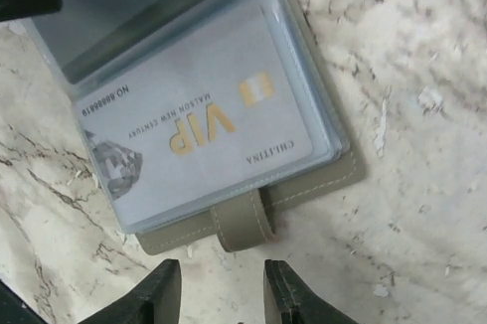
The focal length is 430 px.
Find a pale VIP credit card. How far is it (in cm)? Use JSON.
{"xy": [194, 126], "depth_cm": 15.7}
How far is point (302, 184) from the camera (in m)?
0.162
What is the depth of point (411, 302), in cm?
16.7
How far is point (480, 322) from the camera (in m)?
0.160
